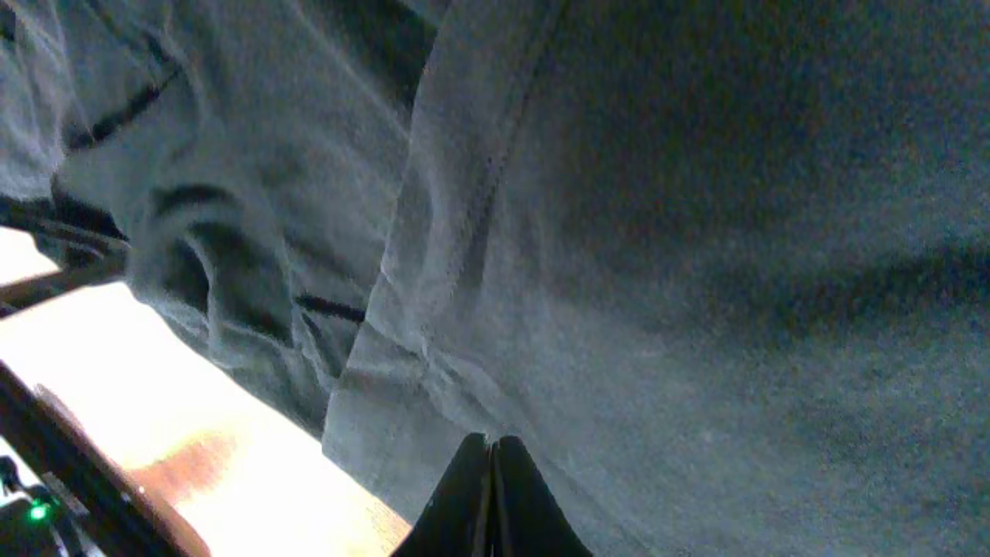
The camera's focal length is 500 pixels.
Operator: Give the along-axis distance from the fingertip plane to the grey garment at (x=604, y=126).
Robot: I'd say 30 mm.
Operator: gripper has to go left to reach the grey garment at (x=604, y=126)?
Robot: No.
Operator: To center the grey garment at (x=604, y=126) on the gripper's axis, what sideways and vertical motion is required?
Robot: The gripper should go 22 mm right and 57 mm up.
